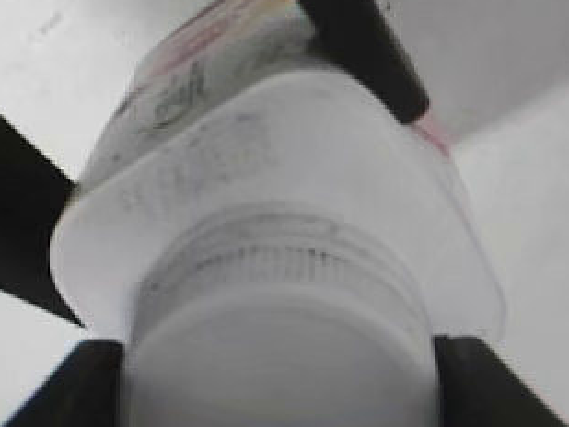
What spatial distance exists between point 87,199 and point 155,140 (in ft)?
0.041

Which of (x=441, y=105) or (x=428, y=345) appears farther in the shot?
(x=441, y=105)

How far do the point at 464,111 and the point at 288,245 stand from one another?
0.114 m

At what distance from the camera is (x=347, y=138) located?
118 mm

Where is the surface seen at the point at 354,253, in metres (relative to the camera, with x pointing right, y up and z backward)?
(0.008, -0.005, -0.106)

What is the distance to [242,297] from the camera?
96 mm

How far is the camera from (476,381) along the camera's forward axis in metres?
0.103

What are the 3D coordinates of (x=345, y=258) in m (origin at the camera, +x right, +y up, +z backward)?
(0.007, -0.005, -0.104)

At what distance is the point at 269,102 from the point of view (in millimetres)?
119

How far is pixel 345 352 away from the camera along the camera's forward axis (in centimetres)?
9.8

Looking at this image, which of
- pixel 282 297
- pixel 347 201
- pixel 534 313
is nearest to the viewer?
pixel 282 297

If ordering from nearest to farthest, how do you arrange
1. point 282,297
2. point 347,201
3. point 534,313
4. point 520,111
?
point 282,297, point 347,201, point 520,111, point 534,313

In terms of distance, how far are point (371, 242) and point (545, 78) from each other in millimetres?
108

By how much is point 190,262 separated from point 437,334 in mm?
38

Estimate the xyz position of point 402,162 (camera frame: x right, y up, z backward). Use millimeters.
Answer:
(16, 7, -121)

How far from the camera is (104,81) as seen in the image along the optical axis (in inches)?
8.31

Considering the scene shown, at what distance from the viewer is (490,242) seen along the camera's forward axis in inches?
8.65

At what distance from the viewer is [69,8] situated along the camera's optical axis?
205 mm

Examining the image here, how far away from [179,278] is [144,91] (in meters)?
0.059

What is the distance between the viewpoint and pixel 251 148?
118 mm

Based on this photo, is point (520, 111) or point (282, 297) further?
point (520, 111)

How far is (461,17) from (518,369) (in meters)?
0.093
